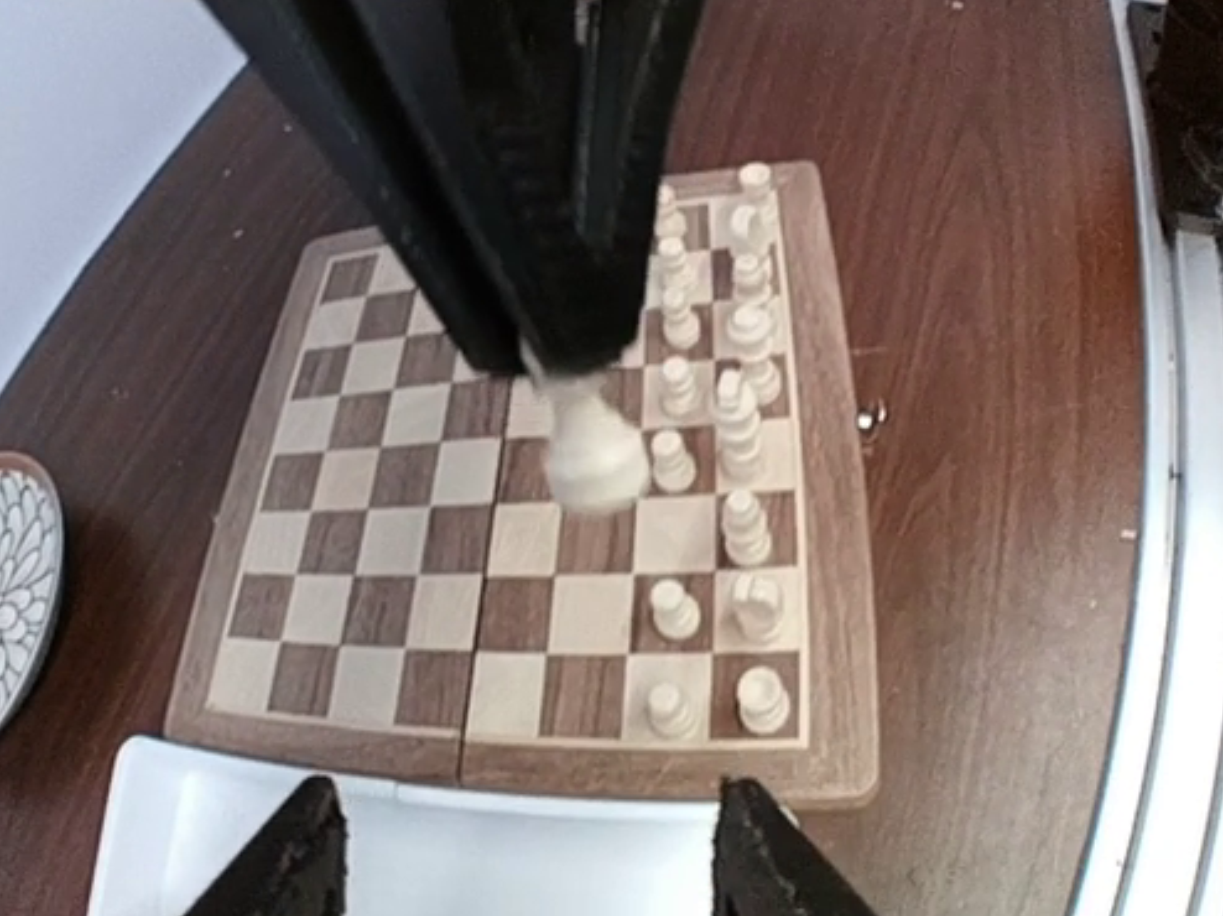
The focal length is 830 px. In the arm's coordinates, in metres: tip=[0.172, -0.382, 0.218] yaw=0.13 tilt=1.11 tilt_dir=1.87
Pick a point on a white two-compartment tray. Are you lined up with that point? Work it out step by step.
White two-compartment tray: pixel (454, 872)
Where the gripper would land if lowered straight down: (716, 888)
Gap right in the picture ≈ -0.096 m
Gap up in the picture ≈ 0.009 m
Picture right, in the arm's axes = (cos(yaw), sin(yaw)) = (cos(0.13), sin(0.13)) = (0.992, 0.130)
Picture up, in the arm's axes = (-sin(yaw), cos(yaw)) = (-0.130, 0.992)
Move = gap right × picture right + gap up × picture up = -0.096 × (0.992, 0.130) + 0.009 × (-0.130, 0.992) = (-0.096, -0.004) m
Target = tip + move = (0.172, -0.382) + (-0.096, -0.004) = (0.076, -0.386) m
Distance to move = √((-0.096)² + (-0.004)²) = 0.096 m
Lined up (within 0.02 m)? 0.096 ≥ 0.02, so no
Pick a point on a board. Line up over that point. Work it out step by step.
Board: pixel (409, 617)
Where the gripper would land if lowered straight down: (716, 888)
Gap right in the picture ≈ -0.107 m
Gap up in the picture ≈ 0.107 m
Picture right, in the arm's axes = (cos(yaw), sin(yaw)) = (cos(0.13), sin(0.13)) = (0.992, 0.130)
Picture up, in the arm's axes = (-sin(yaw), cos(yaw)) = (-0.130, 0.992)
Move = gap right × picture right + gap up × picture up = -0.107 × (0.992, 0.130) + 0.107 × (-0.130, 0.992) = (-0.120, 0.092) m
Target = tip + move = (0.172, -0.382) + (-0.120, 0.092) = (0.052, -0.290) m
Distance to move = √((-0.120)² + 0.092²) = 0.151 m
Lined up to begin with (within 0.02 m)? 0.151 ≥ 0.02, so no
